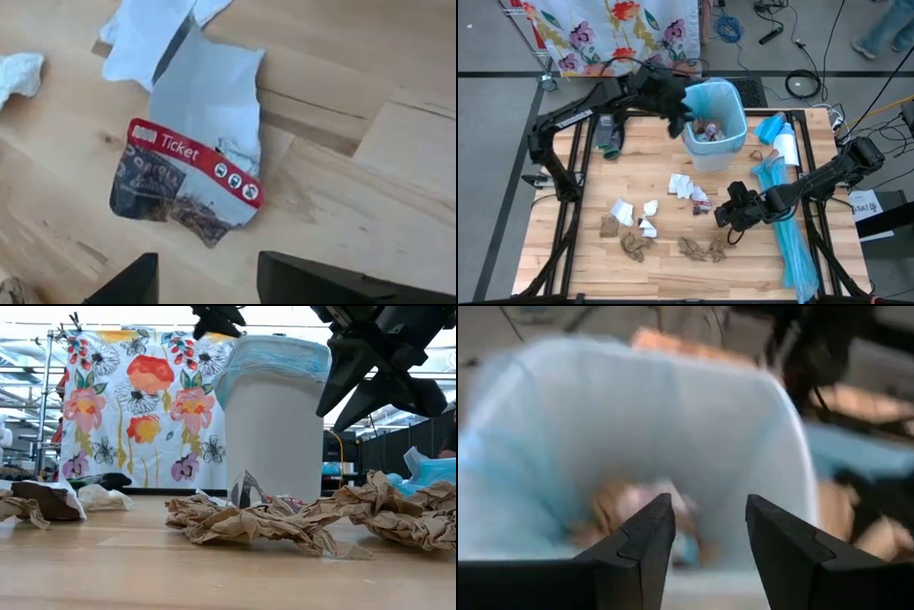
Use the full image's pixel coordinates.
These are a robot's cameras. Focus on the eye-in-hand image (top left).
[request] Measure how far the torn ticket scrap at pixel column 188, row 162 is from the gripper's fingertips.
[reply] around 11.1 cm
